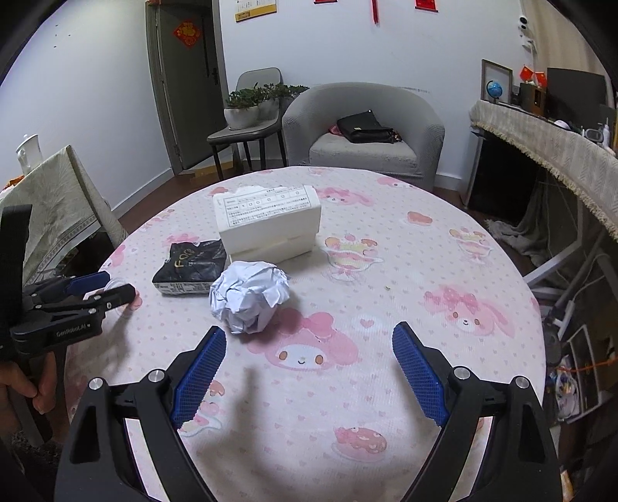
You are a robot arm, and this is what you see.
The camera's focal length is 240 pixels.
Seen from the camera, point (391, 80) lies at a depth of 1073 millimeters.
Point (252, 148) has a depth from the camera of 1661 millimeters.
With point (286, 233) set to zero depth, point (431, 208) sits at 85 millimeters.
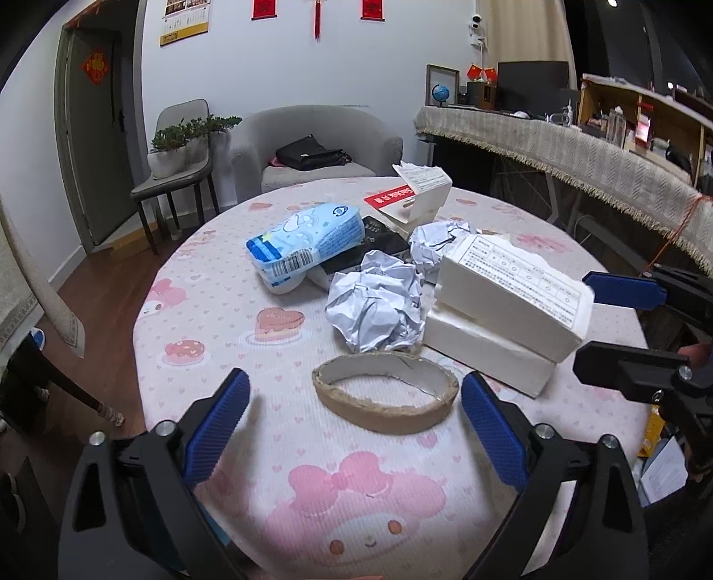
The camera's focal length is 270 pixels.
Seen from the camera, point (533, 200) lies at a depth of 1189 millimeters.
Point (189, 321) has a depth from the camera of 159 millimeters.
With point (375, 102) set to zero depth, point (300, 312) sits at -1165 millimeters.
